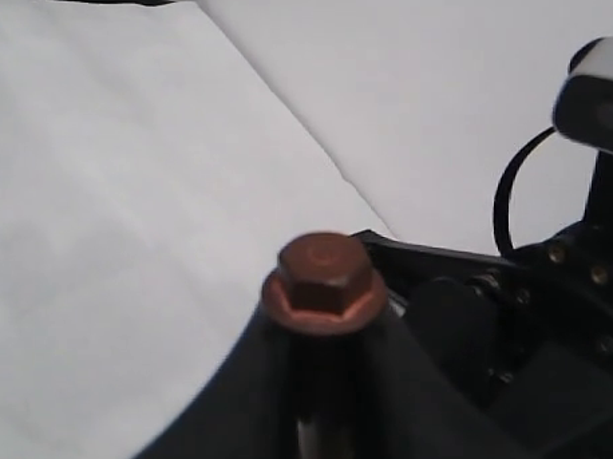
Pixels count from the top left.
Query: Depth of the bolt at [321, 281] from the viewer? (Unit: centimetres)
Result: 10 centimetres
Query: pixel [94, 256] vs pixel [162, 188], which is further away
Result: pixel [162, 188]
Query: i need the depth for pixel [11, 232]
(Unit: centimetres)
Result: 45 centimetres
